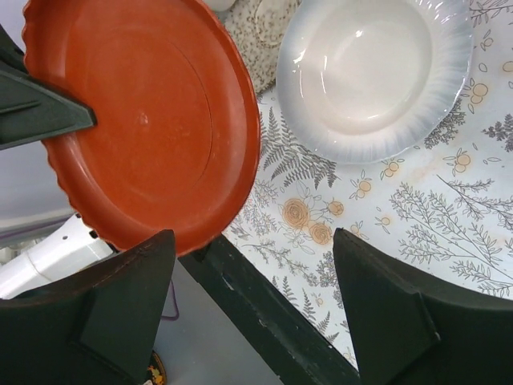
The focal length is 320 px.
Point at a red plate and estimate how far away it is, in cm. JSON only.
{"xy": [168, 160], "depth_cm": 19.6}
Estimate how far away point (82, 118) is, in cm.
21.1
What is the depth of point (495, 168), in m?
0.267
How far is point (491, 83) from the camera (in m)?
0.260
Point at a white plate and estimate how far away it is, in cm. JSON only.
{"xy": [373, 71], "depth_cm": 30.6}
